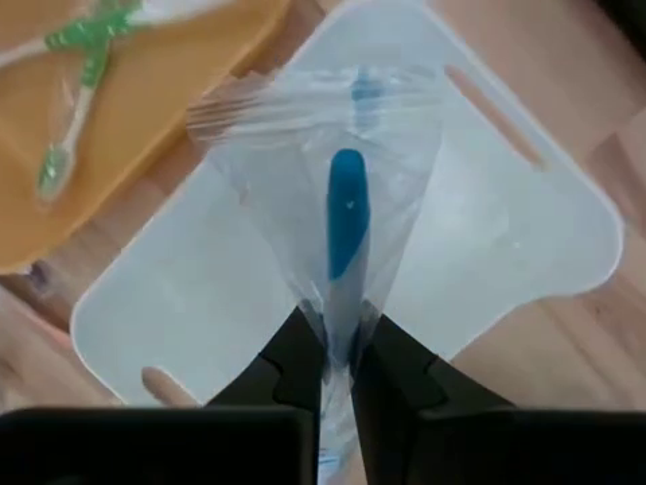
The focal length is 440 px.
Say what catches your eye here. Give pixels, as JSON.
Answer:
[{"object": "wrapped blue brush", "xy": [343, 214]}]

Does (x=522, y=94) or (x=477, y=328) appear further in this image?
(x=477, y=328)

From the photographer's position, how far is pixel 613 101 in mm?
226

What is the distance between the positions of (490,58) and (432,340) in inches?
6.04

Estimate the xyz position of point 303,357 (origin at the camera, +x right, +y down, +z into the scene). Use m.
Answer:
(-0.003, 0.019, 0.074)

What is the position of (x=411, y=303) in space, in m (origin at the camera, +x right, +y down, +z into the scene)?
(0.049, 0.035, 0.251)

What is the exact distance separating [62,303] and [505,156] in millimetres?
274

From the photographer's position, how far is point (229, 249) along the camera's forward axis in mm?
251

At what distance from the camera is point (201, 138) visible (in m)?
0.234

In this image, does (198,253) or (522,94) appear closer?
(522,94)

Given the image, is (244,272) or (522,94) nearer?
(522,94)

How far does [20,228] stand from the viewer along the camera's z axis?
0.254m

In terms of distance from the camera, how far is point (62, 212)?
24.5 cm

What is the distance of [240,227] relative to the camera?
24.8 cm

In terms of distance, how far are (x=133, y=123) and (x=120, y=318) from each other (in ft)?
0.396

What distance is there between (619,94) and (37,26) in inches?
11.85

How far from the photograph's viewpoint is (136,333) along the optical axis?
0.268 metres

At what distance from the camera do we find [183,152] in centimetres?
24.2
